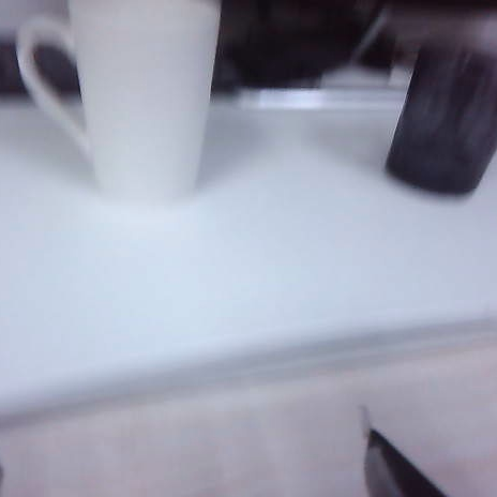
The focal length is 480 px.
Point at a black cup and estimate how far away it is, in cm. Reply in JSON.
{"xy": [466, 93], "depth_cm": 32.5}
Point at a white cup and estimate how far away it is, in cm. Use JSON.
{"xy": [142, 53], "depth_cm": 25.4}
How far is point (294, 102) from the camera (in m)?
0.494
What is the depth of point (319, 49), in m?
0.547
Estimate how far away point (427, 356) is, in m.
0.244
